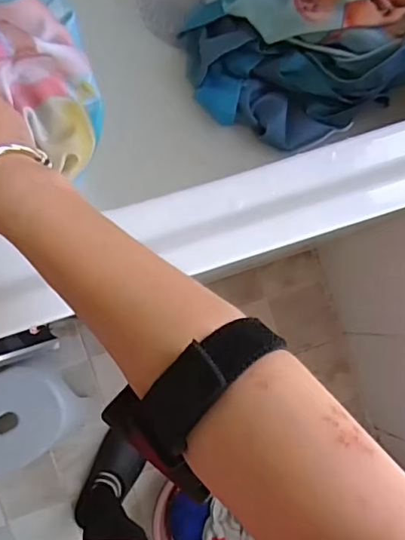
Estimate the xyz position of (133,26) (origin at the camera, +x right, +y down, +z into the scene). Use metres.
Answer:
(-0.078, -0.270, 0.618)

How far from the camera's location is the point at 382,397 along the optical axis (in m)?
1.350

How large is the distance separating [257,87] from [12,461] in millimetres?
930

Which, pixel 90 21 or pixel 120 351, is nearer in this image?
pixel 120 351

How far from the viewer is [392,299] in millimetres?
1236

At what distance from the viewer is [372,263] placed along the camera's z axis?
1.233m

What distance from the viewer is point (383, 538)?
0.169m

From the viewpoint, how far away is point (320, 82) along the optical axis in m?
0.543

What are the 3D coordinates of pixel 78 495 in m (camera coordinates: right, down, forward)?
(-0.317, 0.579, 1.291)

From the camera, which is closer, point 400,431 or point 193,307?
point 193,307

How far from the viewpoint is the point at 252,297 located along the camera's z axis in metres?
1.404

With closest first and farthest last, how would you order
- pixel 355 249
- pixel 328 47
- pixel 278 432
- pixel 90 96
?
pixel 278 432 < pixel 90 96 < pixel 328 47 < pixel 355 249

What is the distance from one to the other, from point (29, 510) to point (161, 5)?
3.946 ft

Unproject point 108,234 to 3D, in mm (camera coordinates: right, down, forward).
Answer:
(-44, -16, 247)

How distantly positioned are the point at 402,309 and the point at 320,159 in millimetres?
929

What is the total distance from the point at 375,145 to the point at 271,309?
3.357ft

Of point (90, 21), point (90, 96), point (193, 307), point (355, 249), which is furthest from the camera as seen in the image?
point (355, 249)

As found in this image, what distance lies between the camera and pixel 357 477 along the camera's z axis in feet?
0.590

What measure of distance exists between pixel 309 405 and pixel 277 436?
0.018 m

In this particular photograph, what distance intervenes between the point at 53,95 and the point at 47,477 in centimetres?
118.2

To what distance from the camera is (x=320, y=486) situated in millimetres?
177

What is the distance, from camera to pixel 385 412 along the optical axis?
53.48 inches

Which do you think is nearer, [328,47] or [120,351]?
[120,351]
